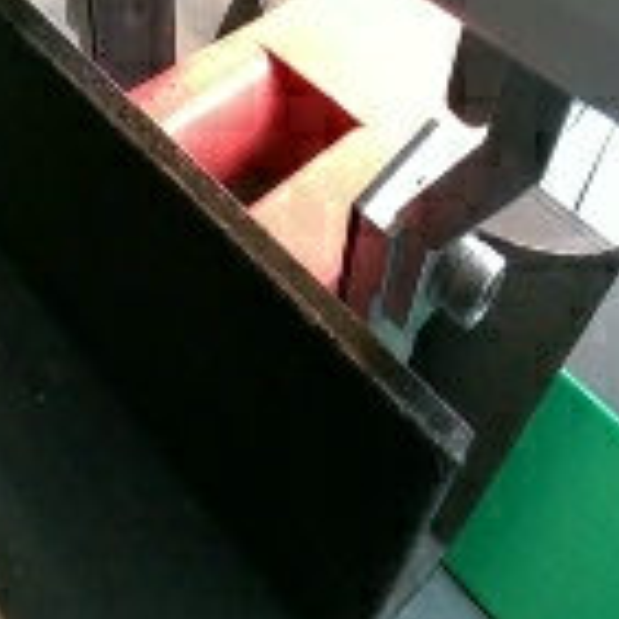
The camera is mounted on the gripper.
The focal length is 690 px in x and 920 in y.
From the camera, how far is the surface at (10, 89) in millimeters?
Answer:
113 mm.
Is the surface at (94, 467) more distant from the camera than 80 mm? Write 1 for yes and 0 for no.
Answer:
1
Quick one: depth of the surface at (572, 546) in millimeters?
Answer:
I'd say 179 mm.
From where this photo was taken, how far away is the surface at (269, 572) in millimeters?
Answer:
Approximately 111 mm.
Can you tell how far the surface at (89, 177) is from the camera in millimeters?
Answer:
Maybe 107 mm.
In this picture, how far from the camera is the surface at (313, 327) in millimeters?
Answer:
86 mm from the camera.
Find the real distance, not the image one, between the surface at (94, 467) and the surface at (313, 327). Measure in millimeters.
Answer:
40 mm or so.
